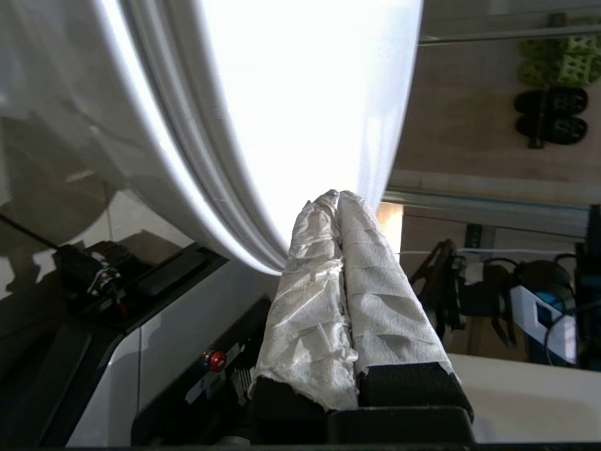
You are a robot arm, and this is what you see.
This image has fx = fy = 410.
Find the distance between the spot at [213, 335] and the camera. No need to be exact.
Answer: around 50 cm
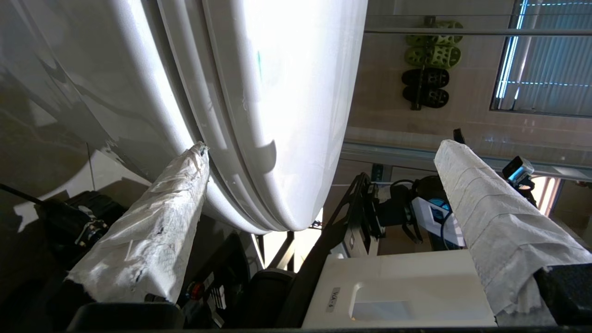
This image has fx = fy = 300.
Find the distance between the spot at [473, 60] and the camera. No need to be exact.
Answer: around 140 cm
